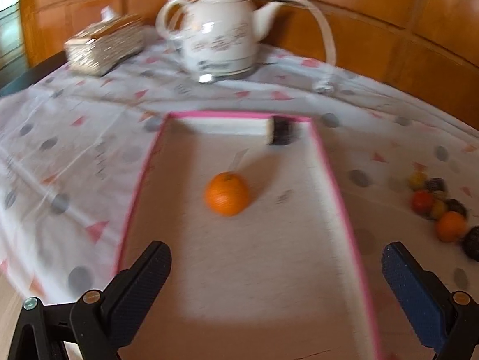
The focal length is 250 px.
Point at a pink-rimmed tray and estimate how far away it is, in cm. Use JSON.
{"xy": [262, 307], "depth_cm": 17.5}
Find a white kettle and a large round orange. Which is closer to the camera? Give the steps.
White kettle: at (219, 34), depth ≈ 37.6 cm
Large round orange: at (226, 192), depth ≈ 21.6 cm
Depths: 21.6 < 37.6
Answer: large round orange
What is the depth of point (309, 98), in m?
0.39
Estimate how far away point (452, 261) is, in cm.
23.2
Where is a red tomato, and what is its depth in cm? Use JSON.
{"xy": [422, 200], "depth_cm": 27.4}
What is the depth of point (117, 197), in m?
0.23
